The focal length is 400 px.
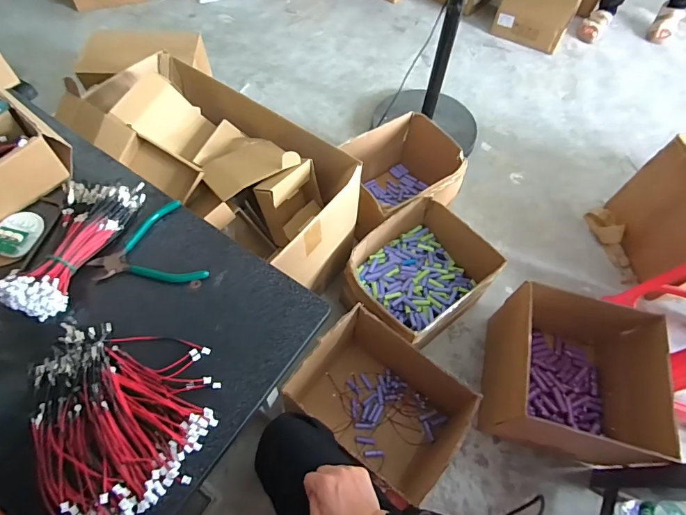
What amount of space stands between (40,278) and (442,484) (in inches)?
41.00

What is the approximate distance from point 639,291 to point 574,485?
1.957 feet

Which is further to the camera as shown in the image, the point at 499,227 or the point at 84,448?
the point at 499,227

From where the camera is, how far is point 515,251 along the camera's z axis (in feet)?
4.704

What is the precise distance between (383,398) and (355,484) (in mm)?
630

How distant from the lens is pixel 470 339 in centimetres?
123.7

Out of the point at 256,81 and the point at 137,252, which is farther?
the point at 256,81

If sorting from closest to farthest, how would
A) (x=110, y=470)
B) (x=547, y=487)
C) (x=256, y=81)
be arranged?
1. (x=110, y=470)
2. (x=547, y=487)
3. (x=256, y=81)

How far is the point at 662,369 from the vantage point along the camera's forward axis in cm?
91.5

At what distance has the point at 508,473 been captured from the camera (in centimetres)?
107.4

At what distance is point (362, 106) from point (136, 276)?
1.542 metres

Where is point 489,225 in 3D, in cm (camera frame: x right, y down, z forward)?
(55.1, -11.9, 149.3)

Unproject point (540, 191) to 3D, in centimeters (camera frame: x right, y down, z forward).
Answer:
(75.6, -25.4, 151.5)

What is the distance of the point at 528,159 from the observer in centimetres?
172.7

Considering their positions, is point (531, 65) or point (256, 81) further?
point (531, 65)

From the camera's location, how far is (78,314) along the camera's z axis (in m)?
0.439

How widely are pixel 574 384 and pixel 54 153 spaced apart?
1.307 m

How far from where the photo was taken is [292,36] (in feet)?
6.827

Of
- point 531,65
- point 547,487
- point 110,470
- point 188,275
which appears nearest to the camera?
point 110,470

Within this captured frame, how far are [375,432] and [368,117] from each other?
50.54 inches

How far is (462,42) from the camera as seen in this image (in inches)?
84.42

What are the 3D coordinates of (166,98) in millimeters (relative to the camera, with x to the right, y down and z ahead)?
(-466, -420, 1048)

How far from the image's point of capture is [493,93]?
185.9cm
